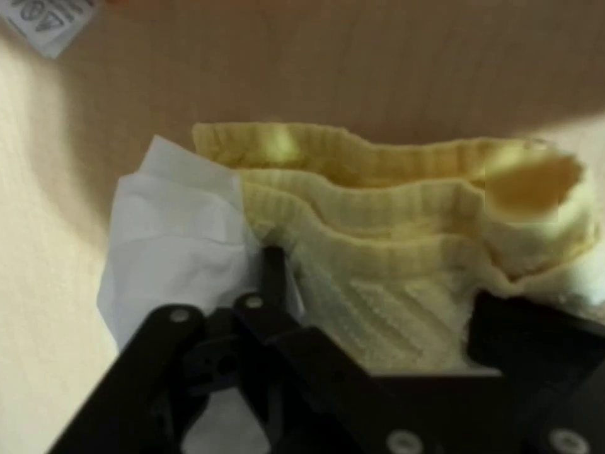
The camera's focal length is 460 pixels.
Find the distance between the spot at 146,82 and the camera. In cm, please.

18.6 cm

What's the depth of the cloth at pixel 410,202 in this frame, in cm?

14.1 cm

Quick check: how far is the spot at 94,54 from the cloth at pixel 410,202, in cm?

14.7 cm

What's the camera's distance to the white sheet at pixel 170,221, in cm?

16.0 cm

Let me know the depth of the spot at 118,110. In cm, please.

20.1 cm

